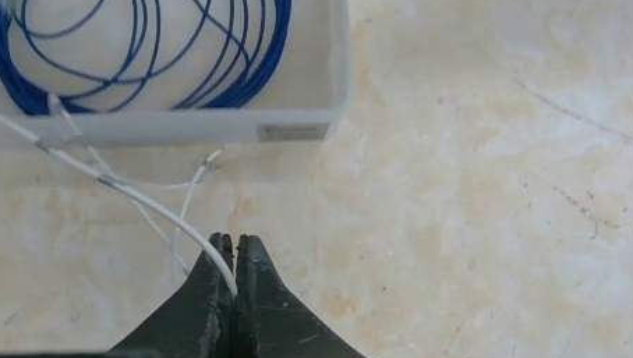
Quick one: the spot at (268, 106) nearer the lens than the spot at (184, 293)?
no

What is the true 3D distance from the spot at (184, 293) to the spot at (453, 198) in centimetres? Answer in a sentence.
My estimate is 20.0 centimetres.

Distance of the spot at (148, 60) from the lens in centimetres? Tell me briefly.
Depth: 28.0 centimetres.

Range to the spot at (506, 311) in centimetres? Tell me briefly.
27.9 centimetres.

what is distance between the spot at (148, 60) and the spot at (268, 106)
Measure in centimetres. Answer in a sentence.
That's roughly 6.2 centimetres.

